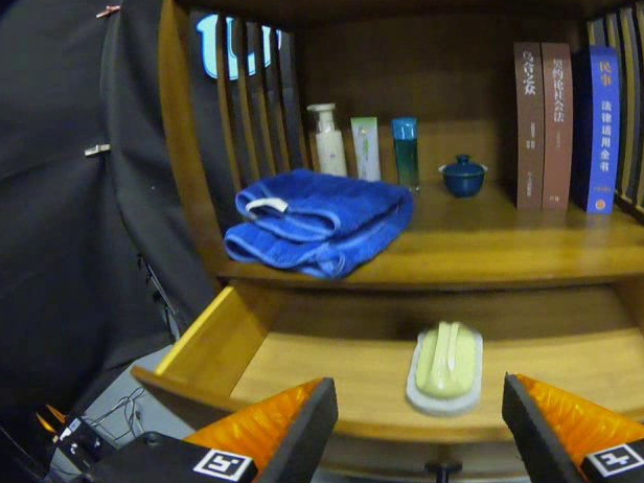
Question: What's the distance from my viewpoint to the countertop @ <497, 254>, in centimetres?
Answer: Roughly 31.4 centimetres

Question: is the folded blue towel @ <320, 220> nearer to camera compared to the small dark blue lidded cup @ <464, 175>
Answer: Yes

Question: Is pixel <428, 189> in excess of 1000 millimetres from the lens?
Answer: No

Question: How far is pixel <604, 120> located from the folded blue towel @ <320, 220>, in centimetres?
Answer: Roughly 37.7 centimetres

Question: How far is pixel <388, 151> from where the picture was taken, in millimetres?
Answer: Roughly 598 millimetres

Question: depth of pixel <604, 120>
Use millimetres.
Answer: Roughly 290 millimetres

